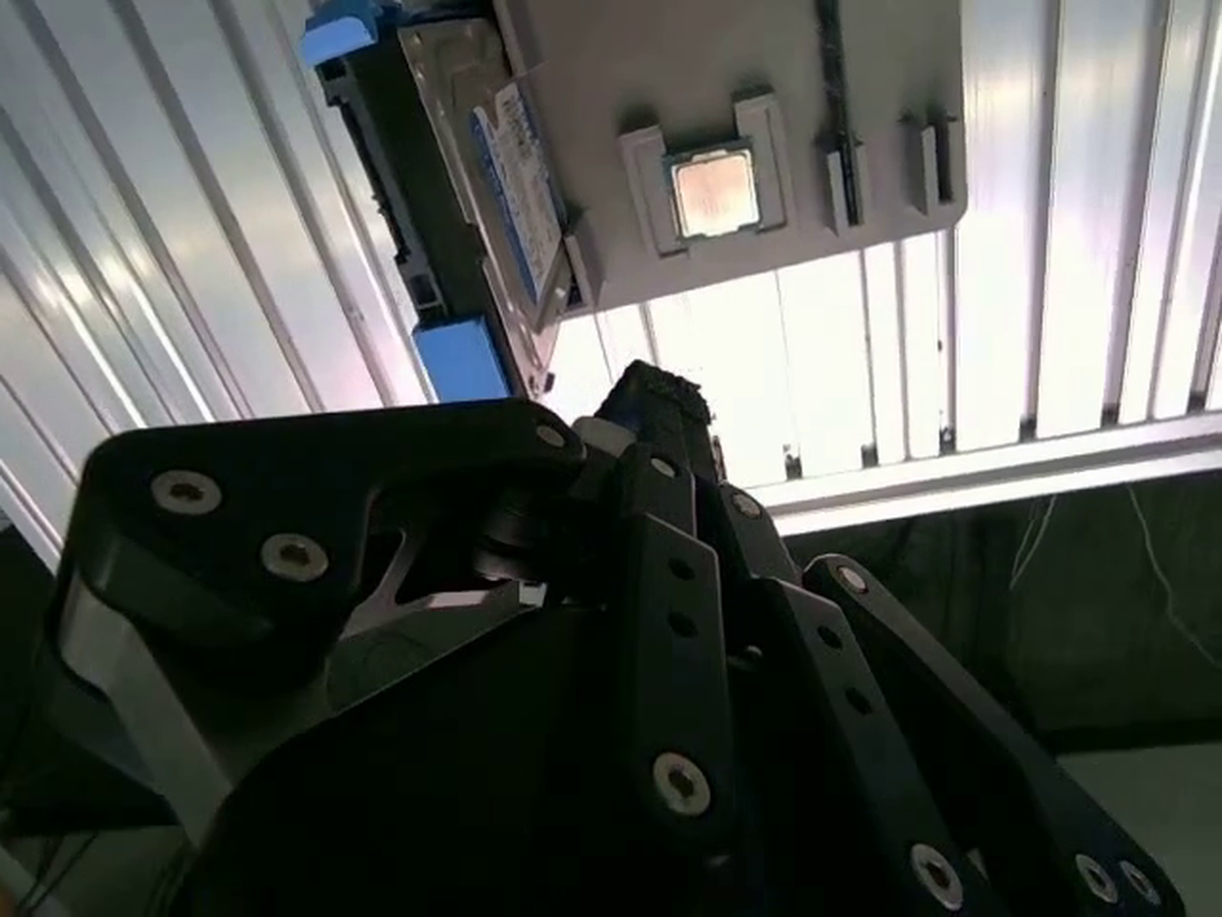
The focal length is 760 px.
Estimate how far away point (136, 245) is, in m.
0.357
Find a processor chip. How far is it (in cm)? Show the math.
Pixel: (715, 180)
Edge pixels: (708, 151), (720, 234)
Size in pixels = √((720 - 708)² + (234 - 151)²) = 84 px
True size ≈ 3.4 cm
Distance = focal length · true size / size in pixels = 760 · 3.4 / 84 = 30.8 cm
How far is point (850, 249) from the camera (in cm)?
33.5
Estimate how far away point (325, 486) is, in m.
0.084
